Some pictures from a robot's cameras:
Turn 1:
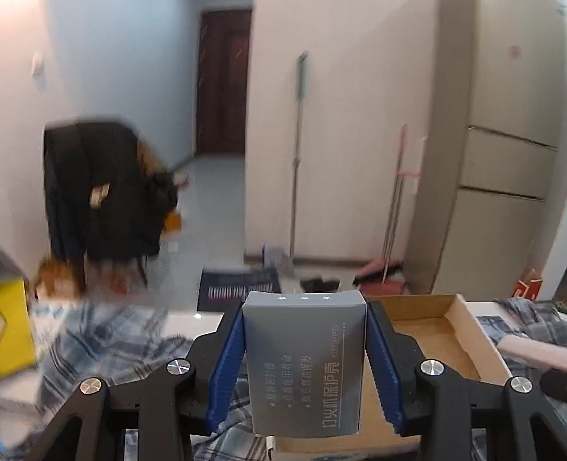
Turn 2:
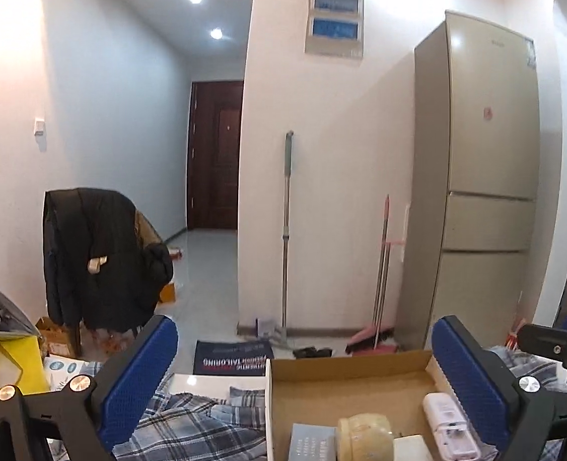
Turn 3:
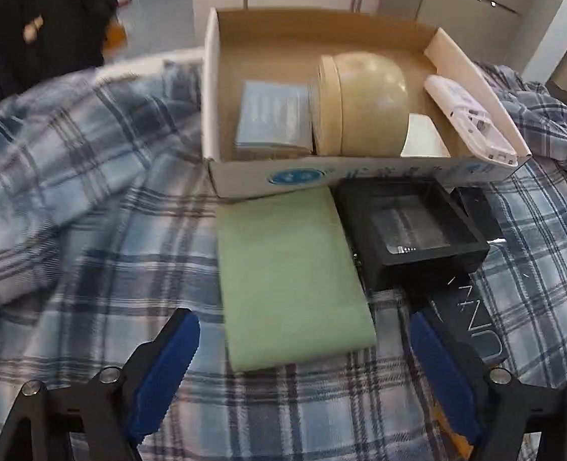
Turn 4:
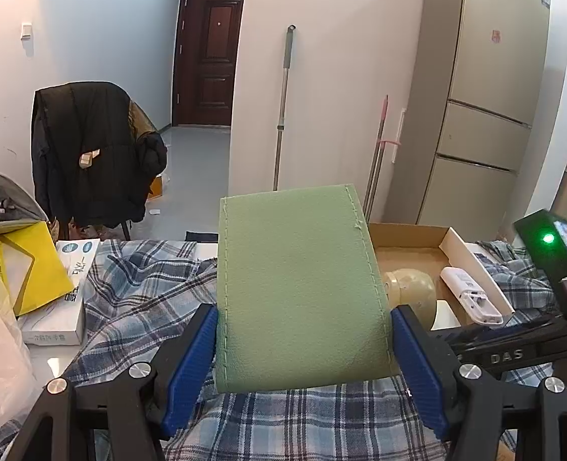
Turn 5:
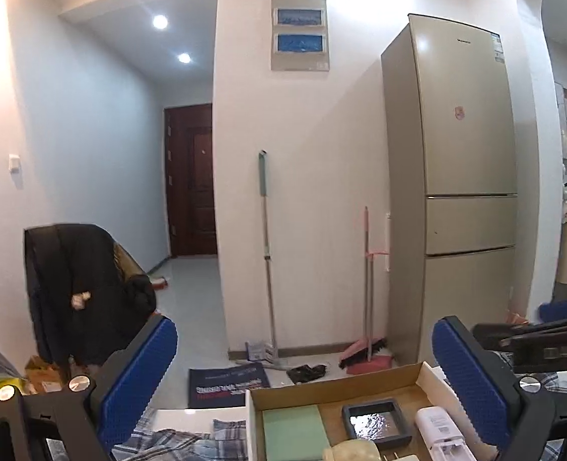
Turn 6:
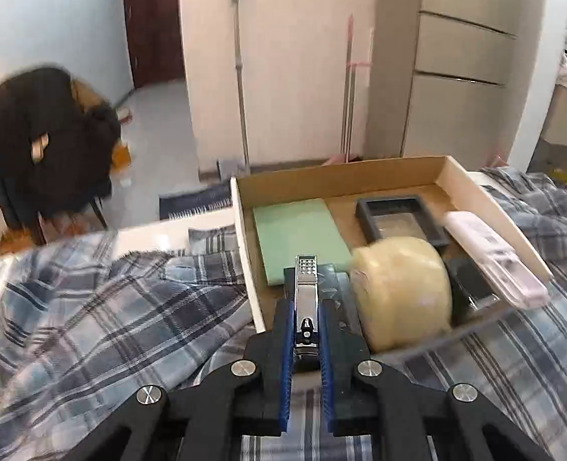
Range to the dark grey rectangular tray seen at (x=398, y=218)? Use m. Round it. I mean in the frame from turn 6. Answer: Approx. 0.3 metres.
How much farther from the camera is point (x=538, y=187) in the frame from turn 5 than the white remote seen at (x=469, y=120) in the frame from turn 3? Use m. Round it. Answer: 1.0 metres.
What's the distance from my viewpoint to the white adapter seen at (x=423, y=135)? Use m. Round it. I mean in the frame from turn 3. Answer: Approx. 0.2 metres.
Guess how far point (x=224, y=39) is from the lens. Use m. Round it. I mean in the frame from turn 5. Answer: Approx. 1.5 metres.
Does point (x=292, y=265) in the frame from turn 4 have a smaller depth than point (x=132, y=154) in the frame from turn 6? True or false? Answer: True.
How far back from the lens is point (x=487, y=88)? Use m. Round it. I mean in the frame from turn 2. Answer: Approx. 1.0 metres.
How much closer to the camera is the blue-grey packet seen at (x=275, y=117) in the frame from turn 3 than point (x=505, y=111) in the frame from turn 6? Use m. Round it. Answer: 1.1 metres.
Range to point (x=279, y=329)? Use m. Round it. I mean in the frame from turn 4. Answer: Approx. 0.1 metres.
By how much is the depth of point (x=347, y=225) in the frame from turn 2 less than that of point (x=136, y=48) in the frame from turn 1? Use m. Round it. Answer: 0.6 metres.
